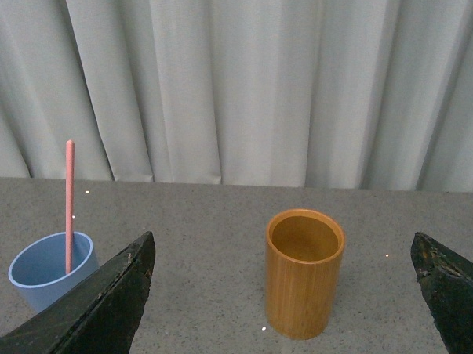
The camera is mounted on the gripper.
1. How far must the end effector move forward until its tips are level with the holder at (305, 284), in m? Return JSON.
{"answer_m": 0.138}
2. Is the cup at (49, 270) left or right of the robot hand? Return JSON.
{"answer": "left"}
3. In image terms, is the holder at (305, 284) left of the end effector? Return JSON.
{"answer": false}
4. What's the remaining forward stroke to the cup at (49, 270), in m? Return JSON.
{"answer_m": 0.173}
